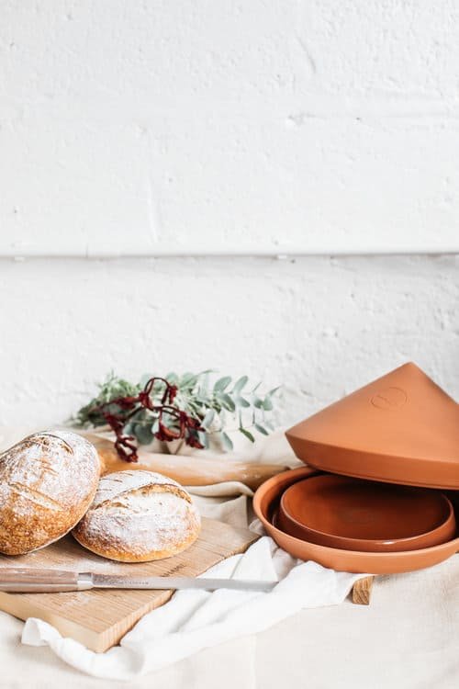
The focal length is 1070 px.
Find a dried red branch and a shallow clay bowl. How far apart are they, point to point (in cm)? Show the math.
Dried red branch: at (159, 412), depth: about 167.6 cm
Shallow clay bowl: at (365, 514), depth: about 147.9 cm
Offset in the image plane: about 32.7 cm
Depth offset = 167.6 - 147.9 = 19.7 cm
Total distance = sqrt(offset in the image plane^2 + depth offset^2) = sqrt(32.7^2 + 19.7^2) = 38.2 cm
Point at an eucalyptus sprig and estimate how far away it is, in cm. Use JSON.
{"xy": [177, 411], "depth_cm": 164.3}
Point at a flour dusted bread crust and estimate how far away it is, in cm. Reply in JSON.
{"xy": [139, 518], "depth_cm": 134.2}
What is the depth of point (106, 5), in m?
1.795
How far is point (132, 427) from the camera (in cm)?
169.3
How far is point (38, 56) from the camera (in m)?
1.829
